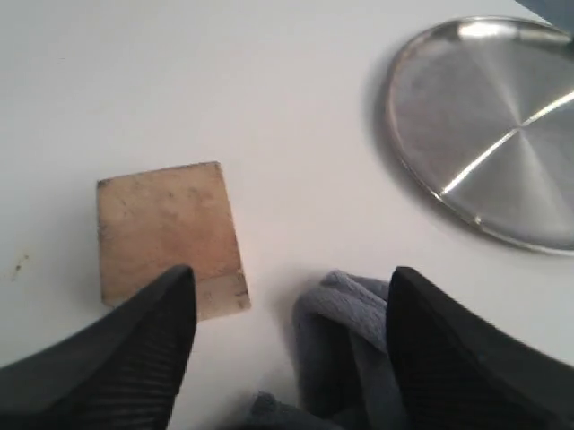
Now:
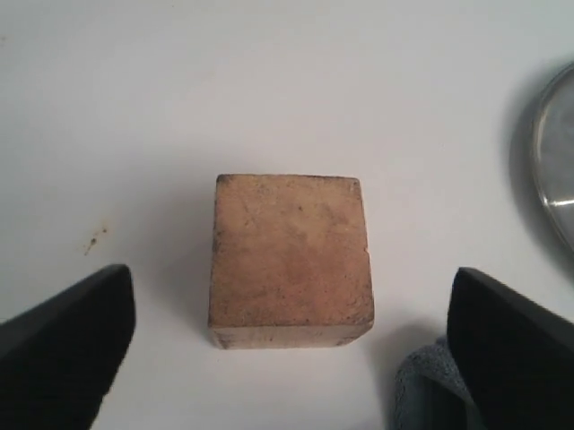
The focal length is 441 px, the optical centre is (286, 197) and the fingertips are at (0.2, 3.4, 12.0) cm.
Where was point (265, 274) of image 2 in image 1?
[145, 251]
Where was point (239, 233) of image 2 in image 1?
[119, 224]
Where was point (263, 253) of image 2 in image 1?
[141, 236]
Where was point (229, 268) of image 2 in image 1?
[114, 252]
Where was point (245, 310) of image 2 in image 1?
[132, 282]
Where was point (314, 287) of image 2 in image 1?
[188, 253]
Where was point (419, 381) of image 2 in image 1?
[309, 318]
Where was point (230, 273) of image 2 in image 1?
[115, 256]
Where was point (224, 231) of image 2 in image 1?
[106, 225]
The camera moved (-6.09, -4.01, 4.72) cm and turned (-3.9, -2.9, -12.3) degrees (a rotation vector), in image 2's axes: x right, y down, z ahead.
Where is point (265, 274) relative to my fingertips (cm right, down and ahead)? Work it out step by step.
Match in image 1: (145, 251)
Lens distortion: small
Without the rotation = (145, 251) rotated by (3.9, 2.9, 12.3) degrees = (165, 192)
Disparity in x = 165 - 265 = -100 px
Pixels from centre = 165 - 286 = -121 px
Depth = (focal length * move right - pixels from centre * move ahead) / disparity = (441 * (-6.09) - (-121) * 4.72) / (-100) = (-2685.69 - (-571.12)) / (-100) = -2114.57 / (-100) = 21.1 cm
Right of the camera = (x - centre x) * depth / focal length = (265 - 286) * 21.1 / 441 = -1.0 cm
Down from the camera = (y - centre y) * depth / focal length = (274 - 197) * 21.1 / 441 = 3.7 cm
Offset = (right, down, depth) - fingertips = (-1.0, 3.7, 21.1) - (0.2, 3.4, 12.0) = (-1.2, 0.3, 9.1) cm
Would the fingertips close on that exact spot? no
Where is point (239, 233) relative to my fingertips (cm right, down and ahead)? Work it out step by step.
Match in image 1: (119, 224)
Lens distortion: small
Without the rotation = (119, 224) rotated by (3.9, 2.9, 12.3) degrees = (145, 161)
Disparity in x = 145 - 239 = -94 px
Pixels from centre = 145 - 286 = -141 px
Depth = (focal length * move right - pixels from centre * move ahead) / disparity = (441 * (-6.09) - (-141) * 4.72) / (-94) = (-2685.69 - (-665.52)) / (-94) = -2020.17 / (-94) = 21.5 cm
Right of the camera = (x - centre x) * depth / focal length = (239 - 286) * 21.5 / 441 = -2.3 cm
Down from the camera = (y - centre y) * depth / focal length = (233 - 197) * 21.5 / 441 = 1.8 cm
Offset = (right, down, depth) - fingertips = (-2.3, 1.8, 21.5) - (0.2, 3.4, 12.0) = (-2.5, -1.6, 9.5) cm
Would the fingertips close on that exact spot? no
